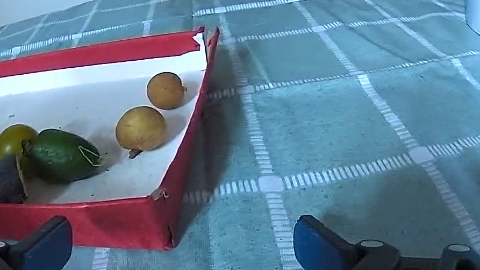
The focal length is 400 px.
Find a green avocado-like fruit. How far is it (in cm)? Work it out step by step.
Location: (64, 155)
Opposite edges: (55, 129), (70, 182)
Span in pixels = √((70 − 55)² + (182 − 129)²) = 55 px
Real span ≈ 3.3 cm
Depth = focal length × real span / span in pixels = 400 × 3.3 / 55 = 24.0 cm
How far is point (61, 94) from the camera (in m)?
0.334
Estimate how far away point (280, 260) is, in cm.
16.3
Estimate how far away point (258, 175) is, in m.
0.211
